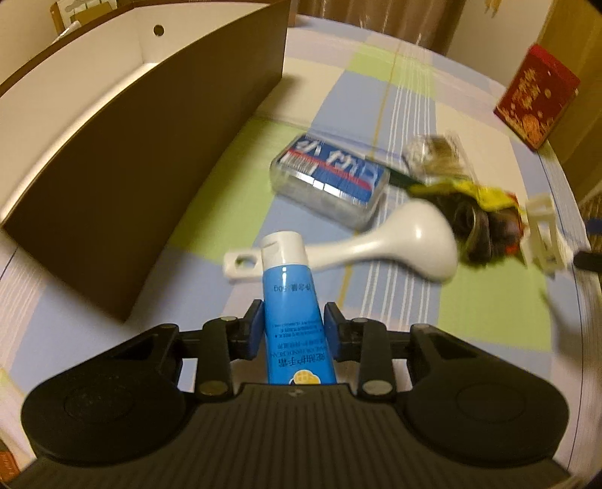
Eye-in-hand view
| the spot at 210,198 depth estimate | 22 cm |
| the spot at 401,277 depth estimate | 20 cm |
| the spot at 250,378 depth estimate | 15 cm |
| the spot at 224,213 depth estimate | 21 cm |
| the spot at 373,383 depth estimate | 6 cm |
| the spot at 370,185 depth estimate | 20 cm |
